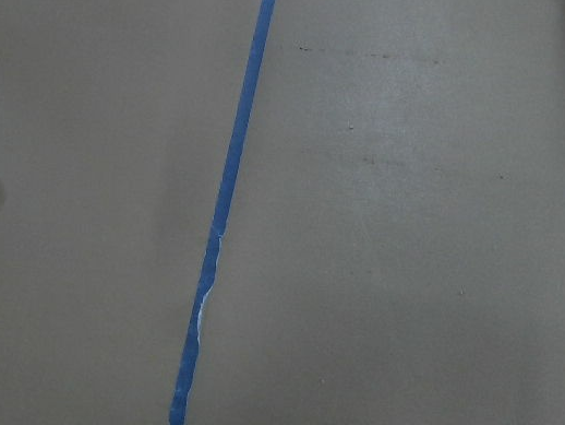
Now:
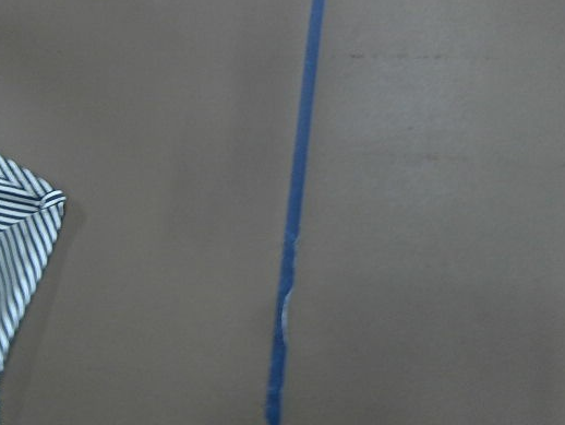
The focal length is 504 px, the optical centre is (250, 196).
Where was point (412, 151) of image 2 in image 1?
[350, 152]
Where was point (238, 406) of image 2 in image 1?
[142, 408]
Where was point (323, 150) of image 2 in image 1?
[258, 144]
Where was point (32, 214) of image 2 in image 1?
out of view
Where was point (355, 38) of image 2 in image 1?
[303, 30]
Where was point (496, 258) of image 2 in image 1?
[423, 270]
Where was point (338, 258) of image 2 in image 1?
[262, 258]
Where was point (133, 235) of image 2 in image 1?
[52, 219]
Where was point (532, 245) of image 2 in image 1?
[461, 259]
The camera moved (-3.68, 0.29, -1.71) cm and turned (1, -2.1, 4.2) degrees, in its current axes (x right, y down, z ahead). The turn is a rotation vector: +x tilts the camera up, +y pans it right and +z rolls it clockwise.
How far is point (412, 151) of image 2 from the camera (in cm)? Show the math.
Match in image 1: (350, 152)
Lens distortion: small
With the camera's turn undone = (350, 152) rotated by (-1, 2.1, -4.2) degrees = (366, 153)
Disparity in x = 366 - 412 = -46 px
Pixels from centre = 366 - 250 = 116 px
Depth = (focal length × move right - pixels from centre × move ahead) / disparity = (504 × (-3.68) - 116 × (-1.71)) / (-46) = (-1854.72 - (-198.36)) / (-46) = -1656.36 / (-46) = 36.0 cm
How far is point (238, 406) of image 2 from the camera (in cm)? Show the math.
Match in image 1: (142, 408)
Lens distortion: small
With the camera's turn undone = (142, 408) rotated by (-1, 2.1, -4.2) degrees = (177, 424)
Disparity in x = 177 - 238 = -61 px
Pixels from centre = 177 - 250 = -73 px
Depth = (focal length × move right - pixels from centre × move ahead) / disparity = (504 × (-3.68) - (-73) × (-1.71)) / (-61) = (-1854.72 - 124.83) / (-61) = -1979.55 / (-61) = 32.5 cm
